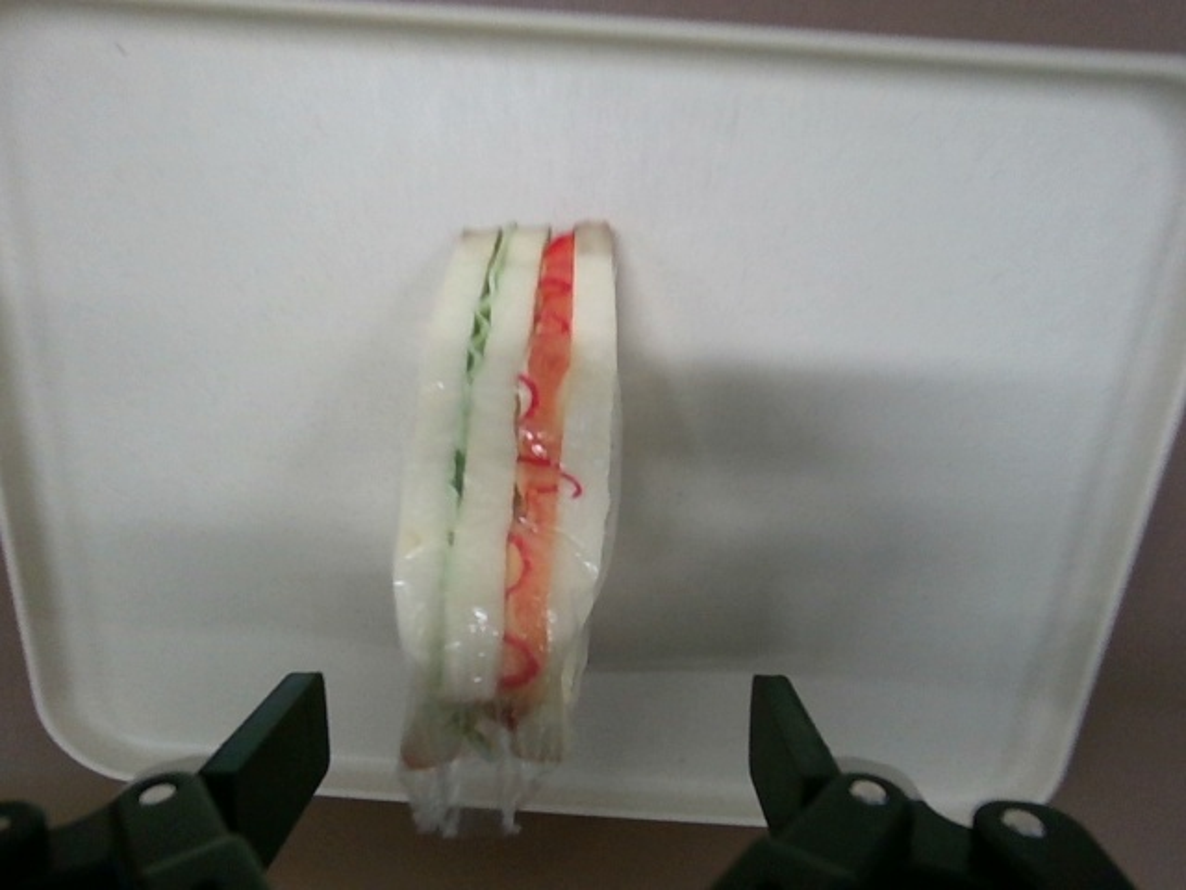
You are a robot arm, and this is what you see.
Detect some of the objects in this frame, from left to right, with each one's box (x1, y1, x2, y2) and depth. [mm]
1. white tray: [0, 4, 1186, 823], 226 mm
2. wrapped sandwich: [395, 224, 617, 834], 164 mm

